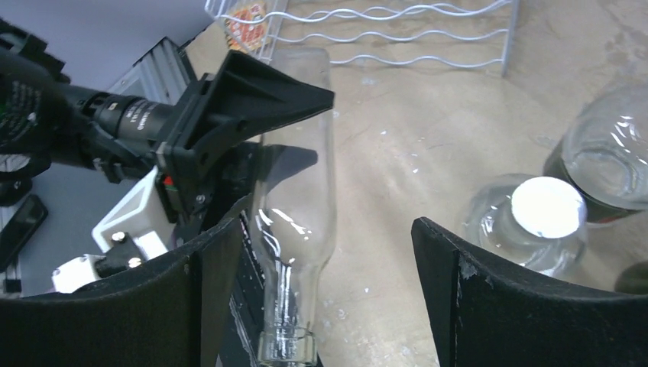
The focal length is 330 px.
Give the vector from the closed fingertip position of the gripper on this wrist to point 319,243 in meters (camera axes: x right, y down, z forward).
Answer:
(-0.005, 0.017, 0.048)

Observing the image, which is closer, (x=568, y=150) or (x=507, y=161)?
(x=568, y=150)

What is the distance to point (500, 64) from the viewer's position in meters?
0.42

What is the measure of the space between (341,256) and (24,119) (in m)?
0.34

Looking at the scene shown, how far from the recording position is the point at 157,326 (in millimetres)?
77

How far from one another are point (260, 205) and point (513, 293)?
0.527 feet

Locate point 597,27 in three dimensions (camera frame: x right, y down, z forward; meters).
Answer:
(0.320, -0.193, 0.392)

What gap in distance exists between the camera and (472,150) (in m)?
0.41

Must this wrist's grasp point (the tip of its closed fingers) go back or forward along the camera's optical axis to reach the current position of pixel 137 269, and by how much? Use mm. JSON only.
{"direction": "back", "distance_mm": 64}

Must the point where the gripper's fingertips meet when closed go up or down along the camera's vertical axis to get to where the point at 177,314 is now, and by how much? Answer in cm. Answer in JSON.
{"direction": "down", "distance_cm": 1.8}

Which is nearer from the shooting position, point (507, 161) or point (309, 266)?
point (309, 266)

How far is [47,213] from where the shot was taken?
68.4cm

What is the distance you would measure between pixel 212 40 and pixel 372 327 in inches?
22.90

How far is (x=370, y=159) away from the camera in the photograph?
0.46 m

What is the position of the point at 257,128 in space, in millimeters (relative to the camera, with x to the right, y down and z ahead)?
(-46, -39, 213)

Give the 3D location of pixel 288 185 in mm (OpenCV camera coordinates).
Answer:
(-27, -2, 213)

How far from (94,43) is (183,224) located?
604 mm

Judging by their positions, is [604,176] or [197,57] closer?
[604,176]

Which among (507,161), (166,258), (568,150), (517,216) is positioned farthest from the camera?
(507,161)

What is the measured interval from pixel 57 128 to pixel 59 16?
0.53 meters

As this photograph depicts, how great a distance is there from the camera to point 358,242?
0.44 metres

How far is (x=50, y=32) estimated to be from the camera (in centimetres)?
57.8

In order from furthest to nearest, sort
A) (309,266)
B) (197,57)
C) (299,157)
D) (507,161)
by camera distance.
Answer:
(197,57), (507,161), (299,157), (309,266)

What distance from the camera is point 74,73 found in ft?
2.16

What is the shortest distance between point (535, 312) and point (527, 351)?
0.033 feet

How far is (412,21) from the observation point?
1.590ft

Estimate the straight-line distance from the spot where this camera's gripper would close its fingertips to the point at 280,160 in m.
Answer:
0.09
